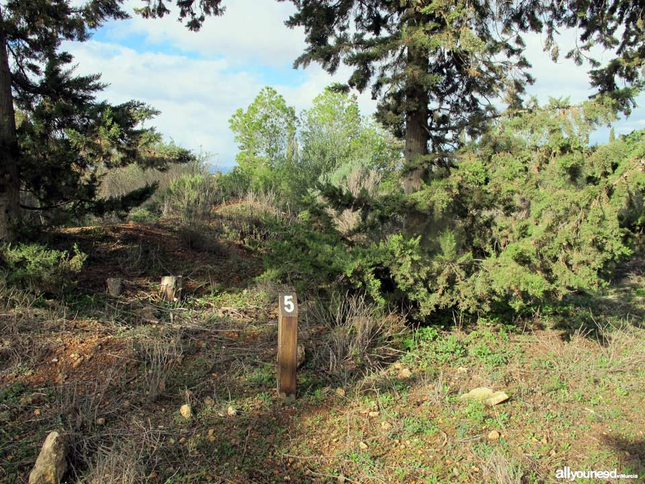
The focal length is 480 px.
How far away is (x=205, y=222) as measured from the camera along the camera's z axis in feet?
27.9

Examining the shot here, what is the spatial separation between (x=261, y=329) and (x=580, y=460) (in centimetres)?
319

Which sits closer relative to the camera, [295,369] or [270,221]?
[295,369]

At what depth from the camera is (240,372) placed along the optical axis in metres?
4.51

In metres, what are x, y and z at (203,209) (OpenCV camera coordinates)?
(-2.15, -0.59, 8.73)

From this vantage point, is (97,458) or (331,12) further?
(331,12)

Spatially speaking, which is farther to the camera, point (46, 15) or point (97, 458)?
point (46, 15)

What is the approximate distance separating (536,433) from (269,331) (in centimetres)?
275

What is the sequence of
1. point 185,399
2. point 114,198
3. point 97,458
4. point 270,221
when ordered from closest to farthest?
point 97,458, point 185,399, point 270,221, point 114,198

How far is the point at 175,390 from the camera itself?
4.20 metres

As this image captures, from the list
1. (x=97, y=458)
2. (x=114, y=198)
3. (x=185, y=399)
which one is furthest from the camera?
(x=114, y=198)

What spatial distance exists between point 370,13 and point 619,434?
18.0 feet

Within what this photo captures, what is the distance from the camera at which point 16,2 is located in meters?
5.25

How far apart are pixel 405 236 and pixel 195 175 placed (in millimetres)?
5779

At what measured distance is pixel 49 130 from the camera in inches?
218

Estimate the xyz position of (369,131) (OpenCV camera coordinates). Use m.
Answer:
(1.20, -2.80, 12.19)

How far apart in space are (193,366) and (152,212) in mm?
6655

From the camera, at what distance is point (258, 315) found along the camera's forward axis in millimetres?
5637

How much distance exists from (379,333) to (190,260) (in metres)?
3.34

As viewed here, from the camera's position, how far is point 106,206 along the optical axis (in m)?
5.75

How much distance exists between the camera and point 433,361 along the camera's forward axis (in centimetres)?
491

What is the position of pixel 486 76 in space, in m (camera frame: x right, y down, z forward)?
(1.94, -1.95, 5.67)

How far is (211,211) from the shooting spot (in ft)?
29.9
